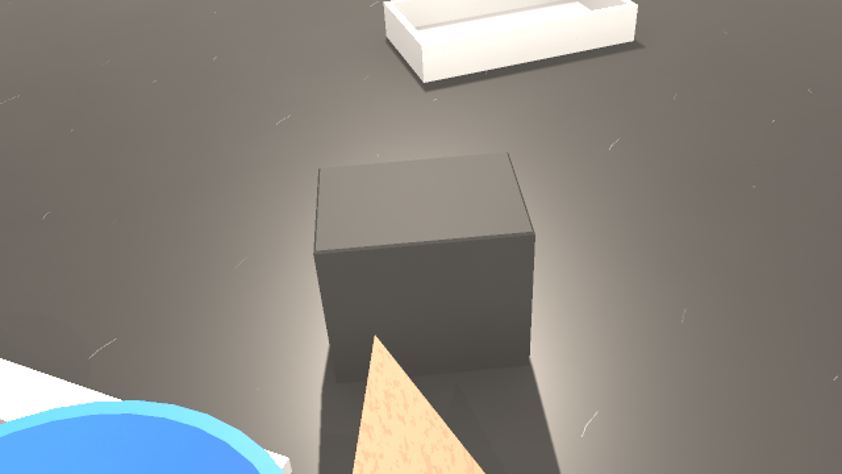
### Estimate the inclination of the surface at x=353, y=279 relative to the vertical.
About 0°

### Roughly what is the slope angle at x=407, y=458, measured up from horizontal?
About 64°

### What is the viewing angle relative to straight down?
About 53°

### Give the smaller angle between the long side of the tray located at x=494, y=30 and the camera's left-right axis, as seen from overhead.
About 19°

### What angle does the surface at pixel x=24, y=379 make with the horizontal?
About 0°

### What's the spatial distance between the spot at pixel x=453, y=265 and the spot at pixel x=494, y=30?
About 27.0 cm

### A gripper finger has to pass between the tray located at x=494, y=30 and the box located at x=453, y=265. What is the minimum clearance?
About 19.7 cm

